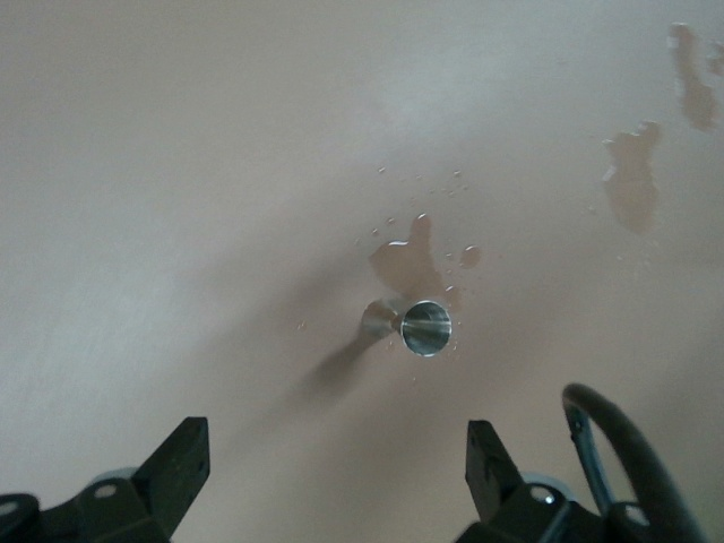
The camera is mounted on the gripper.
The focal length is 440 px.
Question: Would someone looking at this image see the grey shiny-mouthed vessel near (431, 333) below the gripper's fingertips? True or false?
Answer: false

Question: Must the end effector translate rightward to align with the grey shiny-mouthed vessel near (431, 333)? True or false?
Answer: true

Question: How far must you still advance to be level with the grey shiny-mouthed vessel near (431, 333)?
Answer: roughly 23.0 cm

